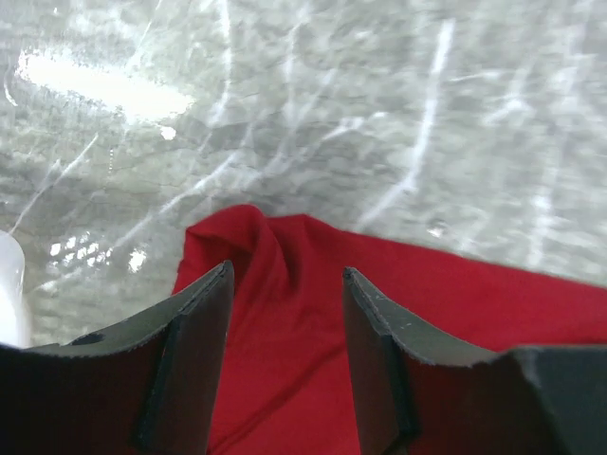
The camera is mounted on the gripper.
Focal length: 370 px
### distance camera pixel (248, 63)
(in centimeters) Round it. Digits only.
19

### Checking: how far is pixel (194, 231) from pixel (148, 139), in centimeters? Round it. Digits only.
5

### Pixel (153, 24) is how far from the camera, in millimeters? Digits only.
178

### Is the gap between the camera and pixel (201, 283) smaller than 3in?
No

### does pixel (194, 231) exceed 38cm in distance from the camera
No

